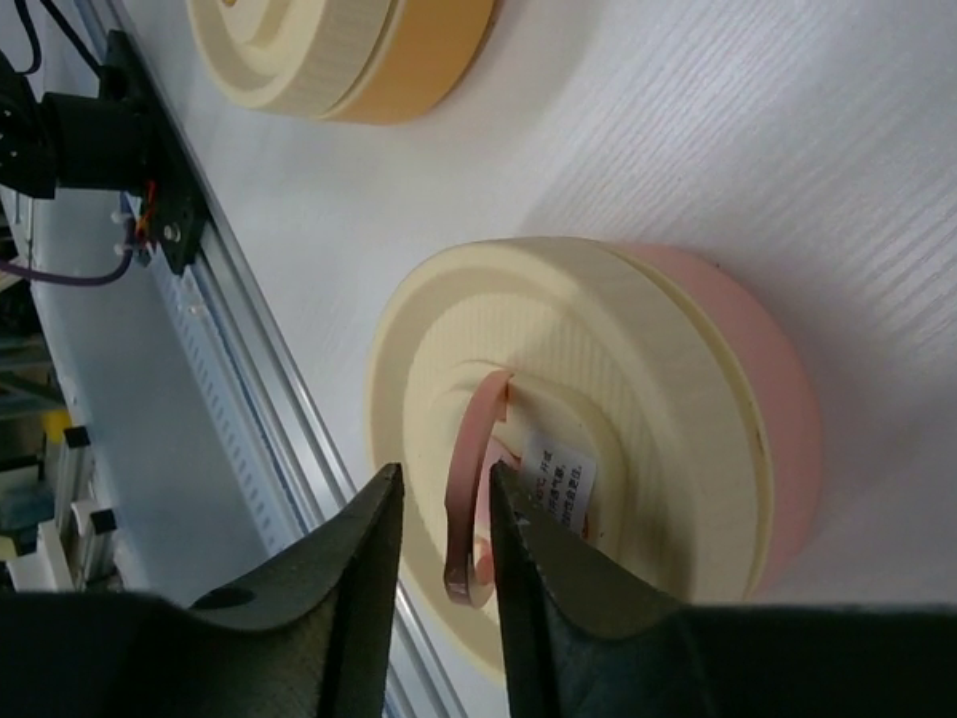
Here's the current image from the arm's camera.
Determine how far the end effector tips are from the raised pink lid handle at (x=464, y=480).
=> Distance is 2.3 cm.
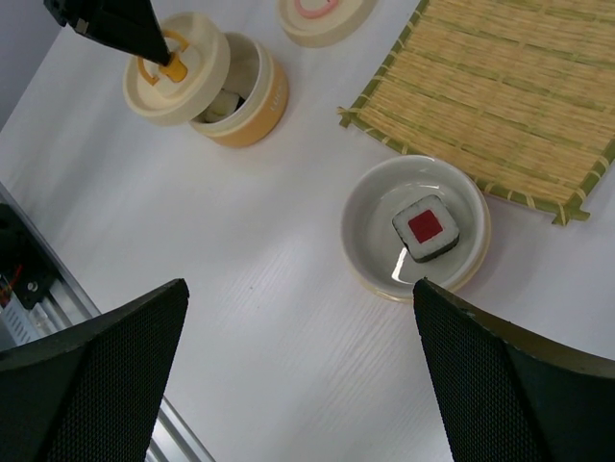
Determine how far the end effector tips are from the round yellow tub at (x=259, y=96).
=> Distance is 27.9 cm.
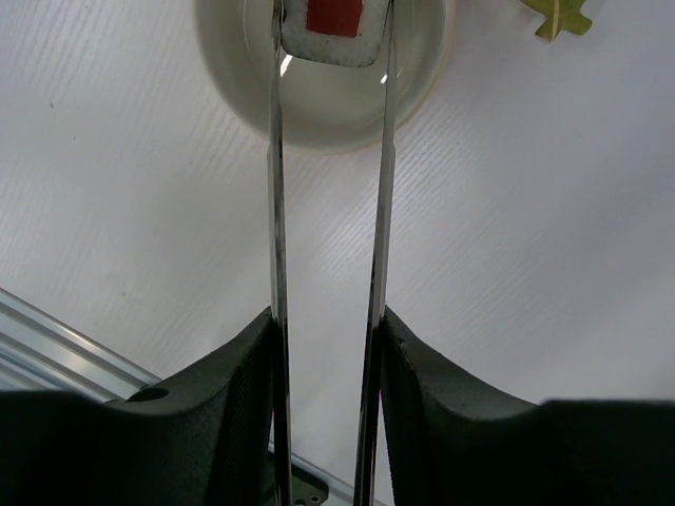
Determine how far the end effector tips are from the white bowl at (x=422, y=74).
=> Distance is 11.3 cm.
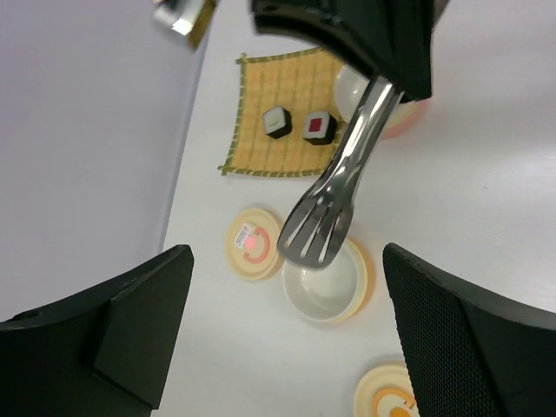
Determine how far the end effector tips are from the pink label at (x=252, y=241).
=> Distance is 39.7 cm.
